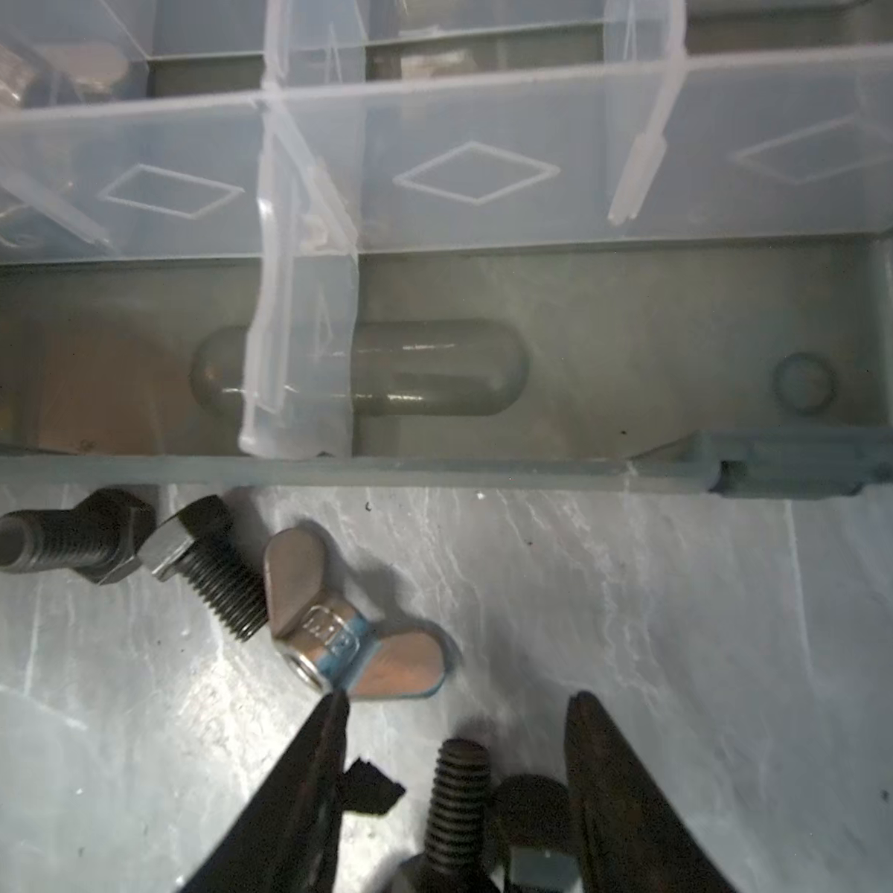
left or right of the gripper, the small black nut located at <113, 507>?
Left.
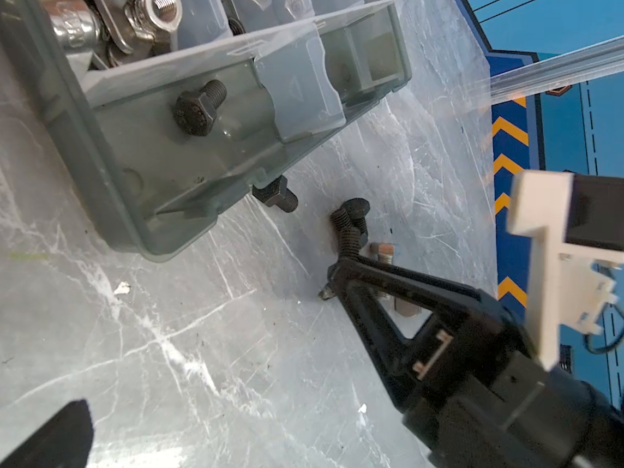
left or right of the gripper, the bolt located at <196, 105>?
Left.
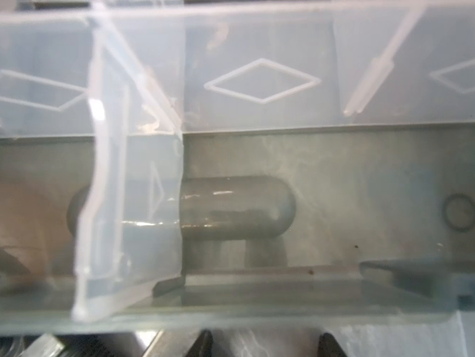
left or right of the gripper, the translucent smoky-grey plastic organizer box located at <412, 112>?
Right.
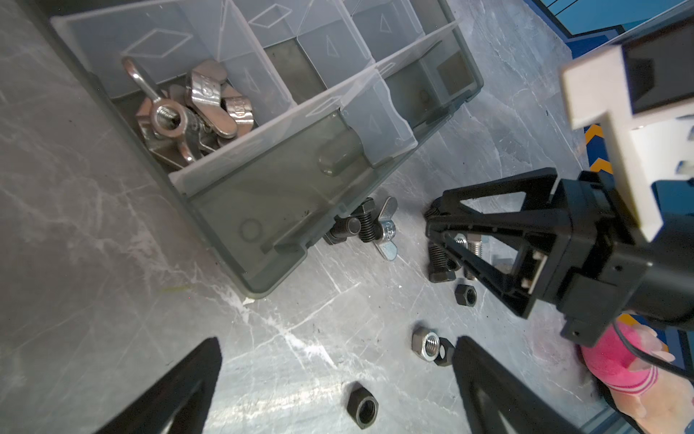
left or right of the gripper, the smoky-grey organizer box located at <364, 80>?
Right.
